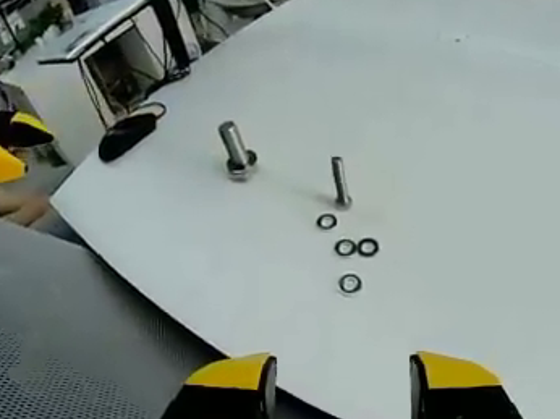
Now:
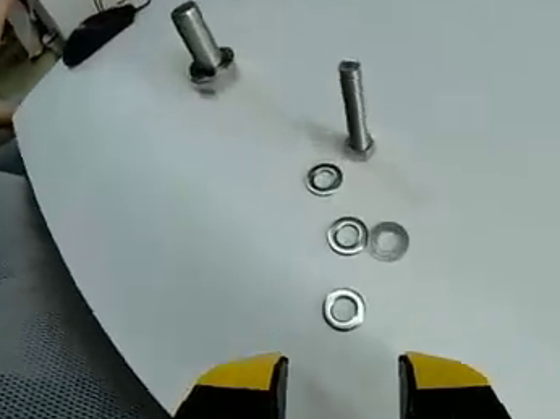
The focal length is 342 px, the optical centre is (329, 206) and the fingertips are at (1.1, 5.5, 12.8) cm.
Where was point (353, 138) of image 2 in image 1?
[340, 198]
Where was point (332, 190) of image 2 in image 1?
[331, 229]
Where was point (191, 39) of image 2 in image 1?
[231, 146]
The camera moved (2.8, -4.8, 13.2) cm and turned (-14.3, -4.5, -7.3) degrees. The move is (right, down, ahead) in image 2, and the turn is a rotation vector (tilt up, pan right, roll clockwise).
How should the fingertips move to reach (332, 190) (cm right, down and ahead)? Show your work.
Same point in image 1: (331, 229)
Lens distortion: small
Without the rotation = (331, 229) rotated by (14.3, 4.5, 7.3) degrees = (361, 145)
Disparity in y = 145 - 190 = -45 px
Pixels from centre = 145 - 206 = -61 px
Depth = (focal length · move down - pixels from centre · move ahead) / disparity = (342 · (-4.8) - (-61) · 13.2) / (-45) = (-1641.6 - (-805.2)) / (-45) = -836.4 / (-45) = 18.6 cm
Right of the camera = (x - centre x) · depth / focal length = (332 - 329) · 18.6 / 342 = 0.2 cm
Down from the camera = (y - centre y) · depth / focal length = (190 - 206) · 18.6 / 342 = -0.9 cm
From the fingertips = (right, down, depth) - fingertips = (0.2, -0.9, 18.6) - (1.1, 5.5, 12.8) = (-0.9, -6.4, 5.8) cm
Would closing now pinch that exact spot? no
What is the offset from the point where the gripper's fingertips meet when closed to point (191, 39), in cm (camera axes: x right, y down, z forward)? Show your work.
Same point in image 1: (231, 146)
Lens distortion: too large to triangulate
Depth ≈ 19.2 cm
Right of the camera ≈ -9.1 cm
Down from the camera ≈ -11.0 cm
From the fingertips = (right, down, depth) - fingertips = (-9.1, -11.0, 19.2) - (1.1, 5.5, 12.8) = (-10.2, -16.5, 6.4) cm
Would closing now pinch that exact spot? no
